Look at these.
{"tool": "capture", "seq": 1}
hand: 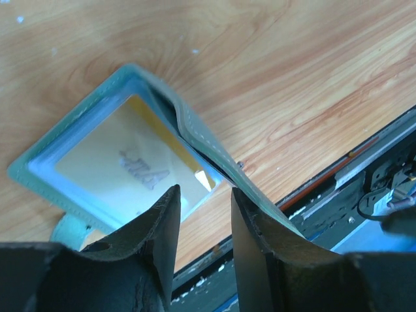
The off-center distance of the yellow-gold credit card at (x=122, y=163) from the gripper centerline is 46 millimeters to the left.
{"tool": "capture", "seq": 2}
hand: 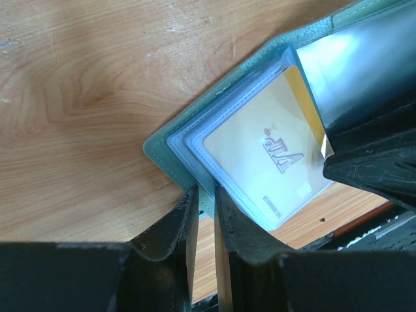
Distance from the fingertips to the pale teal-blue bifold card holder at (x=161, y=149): 35 millimeters.
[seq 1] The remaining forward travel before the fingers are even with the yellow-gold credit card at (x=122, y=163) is 15 millimeters.
